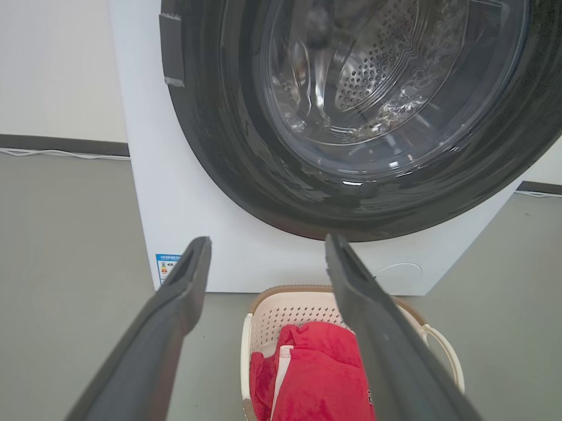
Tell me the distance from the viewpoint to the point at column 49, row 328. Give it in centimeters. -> 47.2 cm.
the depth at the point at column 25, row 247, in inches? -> 23.2 in.
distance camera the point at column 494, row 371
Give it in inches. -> 23.3 in.
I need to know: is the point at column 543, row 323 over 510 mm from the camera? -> Yes.
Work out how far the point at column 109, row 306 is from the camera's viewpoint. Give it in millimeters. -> 527 mm.
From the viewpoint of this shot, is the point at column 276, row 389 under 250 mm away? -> No.
